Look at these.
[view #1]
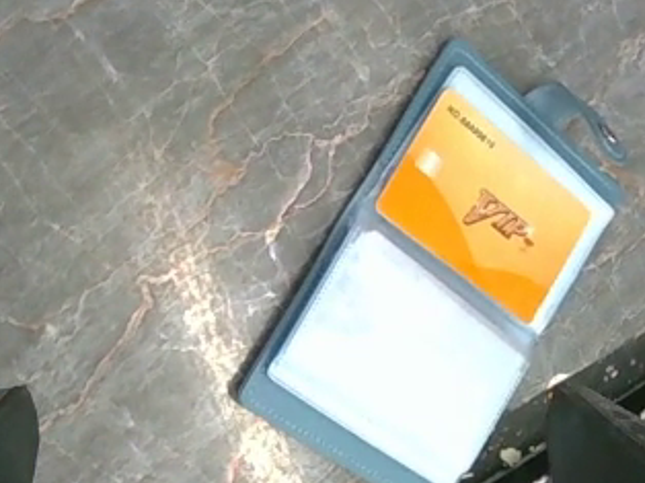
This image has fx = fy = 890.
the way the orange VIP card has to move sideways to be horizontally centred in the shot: left.
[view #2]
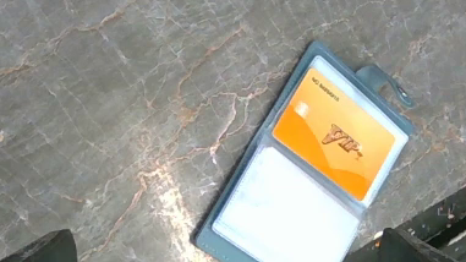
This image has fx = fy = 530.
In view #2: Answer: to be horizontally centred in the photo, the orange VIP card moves left.
